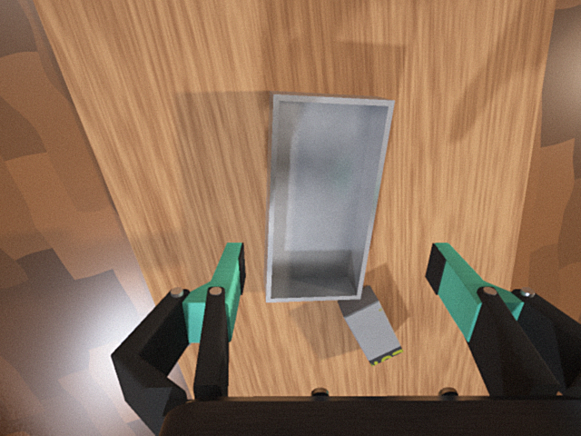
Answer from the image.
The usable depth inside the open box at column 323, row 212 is 2.2 cm.
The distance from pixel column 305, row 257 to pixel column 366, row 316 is 6.0 cm.
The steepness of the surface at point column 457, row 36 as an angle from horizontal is 0°.
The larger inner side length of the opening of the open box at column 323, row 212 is 11.8 cm.
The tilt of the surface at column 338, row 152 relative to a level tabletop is 0°.
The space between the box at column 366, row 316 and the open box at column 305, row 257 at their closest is 1.3 cm.
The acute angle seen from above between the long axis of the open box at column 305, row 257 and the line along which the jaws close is 87°.
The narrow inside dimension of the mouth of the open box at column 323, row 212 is 5.6 cm.
